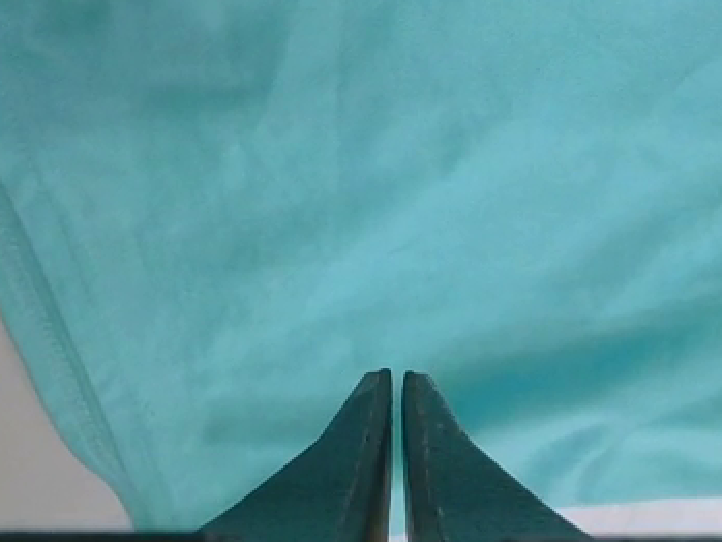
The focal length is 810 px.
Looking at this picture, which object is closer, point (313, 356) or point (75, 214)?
point (75, 214)

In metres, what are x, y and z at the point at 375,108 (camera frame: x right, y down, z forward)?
(0.004, -0.047, 0.238)

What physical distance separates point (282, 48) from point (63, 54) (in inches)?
2.38

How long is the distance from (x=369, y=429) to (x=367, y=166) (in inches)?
5.90

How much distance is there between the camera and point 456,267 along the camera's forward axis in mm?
272

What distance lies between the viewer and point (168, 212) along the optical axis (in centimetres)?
25.8

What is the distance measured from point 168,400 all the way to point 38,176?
97 millimetres

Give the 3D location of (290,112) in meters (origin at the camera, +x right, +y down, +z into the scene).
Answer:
(-0.020, -0.046, 0.239)

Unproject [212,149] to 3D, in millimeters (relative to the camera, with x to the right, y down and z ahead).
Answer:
(-44, -36, 246)

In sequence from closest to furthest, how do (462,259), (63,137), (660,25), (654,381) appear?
(660,25) → (63,137) → (462,259) → (654,381)

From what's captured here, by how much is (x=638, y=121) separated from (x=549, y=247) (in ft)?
0.165

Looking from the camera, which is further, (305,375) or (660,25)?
(305,375)

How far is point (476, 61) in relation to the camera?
0.230 metres

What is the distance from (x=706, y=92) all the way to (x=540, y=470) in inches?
6.40

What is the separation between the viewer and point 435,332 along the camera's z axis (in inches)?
11.30

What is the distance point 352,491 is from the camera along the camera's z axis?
0.289 feet

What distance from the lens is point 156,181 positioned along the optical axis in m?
0.252

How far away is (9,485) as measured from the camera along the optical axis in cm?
33.3

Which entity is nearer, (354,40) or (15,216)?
(354,40)

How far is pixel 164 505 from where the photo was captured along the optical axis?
0.339 m

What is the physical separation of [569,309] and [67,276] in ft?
0.558

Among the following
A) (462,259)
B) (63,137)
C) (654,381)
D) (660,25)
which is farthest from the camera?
(654,381)

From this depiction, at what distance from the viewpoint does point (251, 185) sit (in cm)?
25.3
